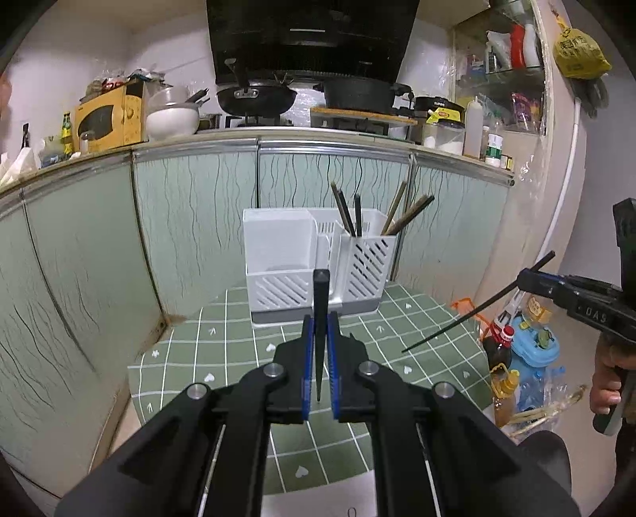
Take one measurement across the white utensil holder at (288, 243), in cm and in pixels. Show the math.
Actual size ≈ 24.1 cm
Edges: (246, 266), (391, 264)
Size in the image = √((391 - 246)² + (266 - 264)²) = 145 px
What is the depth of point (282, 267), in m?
0.374
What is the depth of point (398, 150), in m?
0.631
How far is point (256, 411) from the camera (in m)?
0.060
